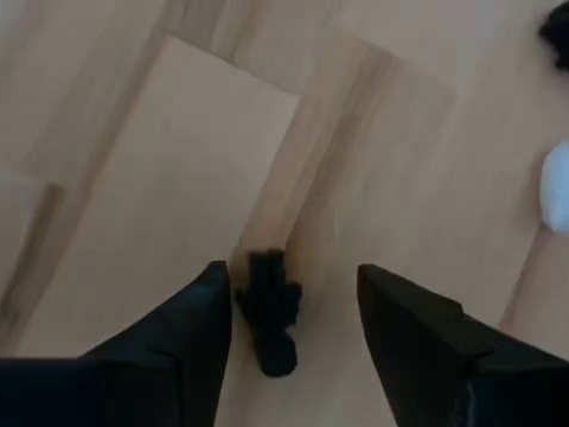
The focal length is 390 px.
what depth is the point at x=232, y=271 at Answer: It's 4.4 in away.
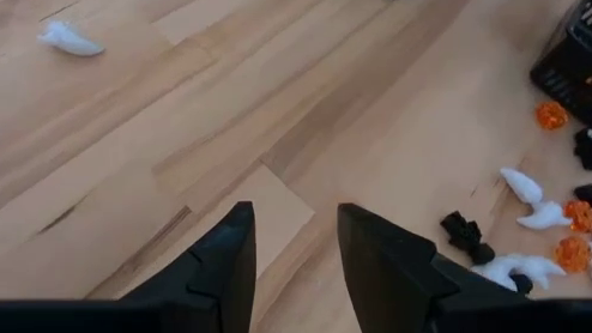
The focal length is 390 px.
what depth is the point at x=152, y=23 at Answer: It's 9.8 in away.
